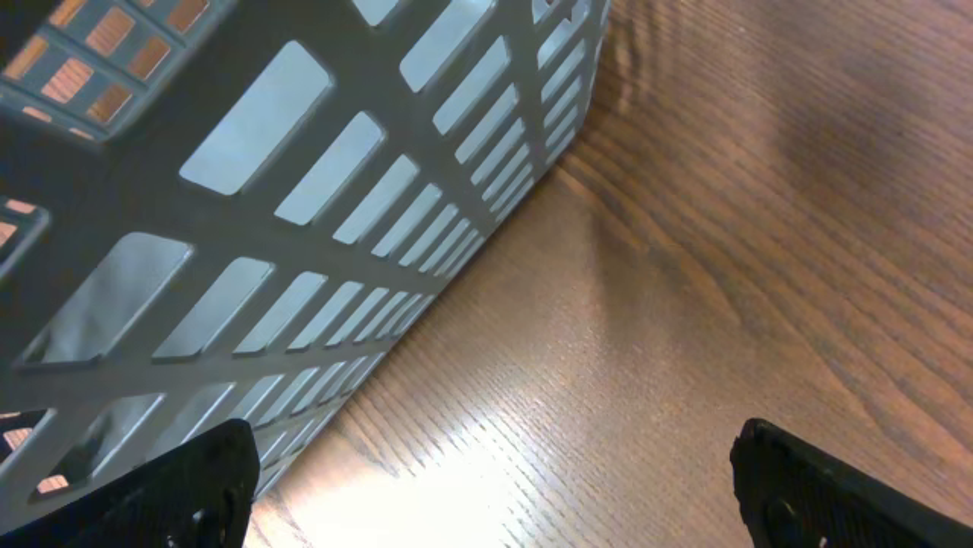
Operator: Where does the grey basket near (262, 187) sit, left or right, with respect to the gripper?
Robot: Left.
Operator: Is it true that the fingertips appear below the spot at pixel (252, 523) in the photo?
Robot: No.
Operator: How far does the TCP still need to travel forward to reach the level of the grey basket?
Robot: 0.4 inches.
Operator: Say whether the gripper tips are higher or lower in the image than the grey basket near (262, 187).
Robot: Lower.
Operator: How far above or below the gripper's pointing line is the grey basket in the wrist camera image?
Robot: 1.9 inches up.
